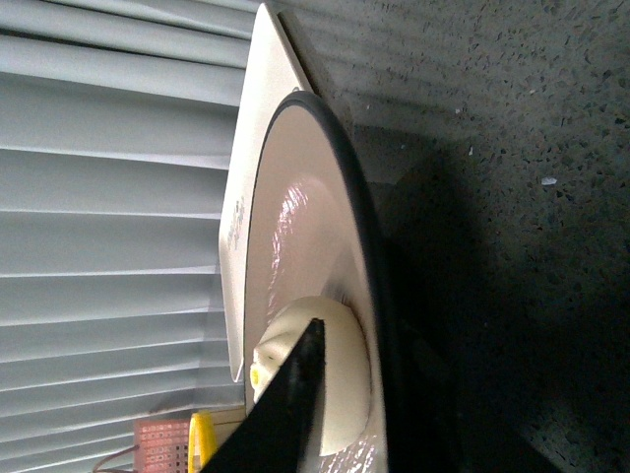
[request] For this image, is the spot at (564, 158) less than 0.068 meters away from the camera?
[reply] no
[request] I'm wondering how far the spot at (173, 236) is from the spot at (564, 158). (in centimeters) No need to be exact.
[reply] 73 centimeters
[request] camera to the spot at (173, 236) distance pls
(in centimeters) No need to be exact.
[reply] 75 centimeters
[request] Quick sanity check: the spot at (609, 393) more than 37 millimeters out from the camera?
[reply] yes
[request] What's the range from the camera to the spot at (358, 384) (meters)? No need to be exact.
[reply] 0.13 meters
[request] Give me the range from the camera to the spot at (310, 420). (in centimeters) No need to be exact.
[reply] 8 centimeters
